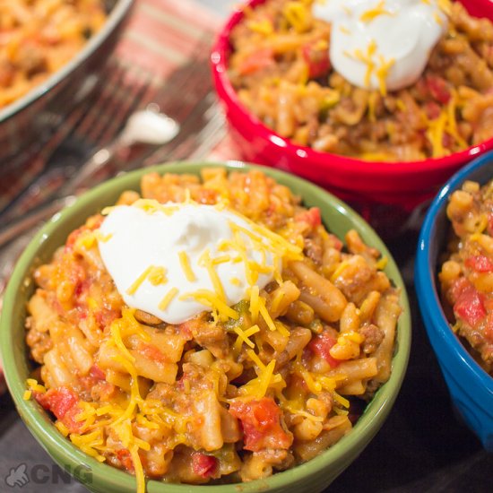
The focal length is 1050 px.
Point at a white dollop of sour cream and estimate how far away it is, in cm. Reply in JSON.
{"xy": [181, 257], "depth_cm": 31.3}
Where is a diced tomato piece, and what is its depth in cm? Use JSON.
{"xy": [261, 424], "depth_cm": 30.0}
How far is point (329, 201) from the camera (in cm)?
36.9
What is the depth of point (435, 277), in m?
0.349
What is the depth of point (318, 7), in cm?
40.6
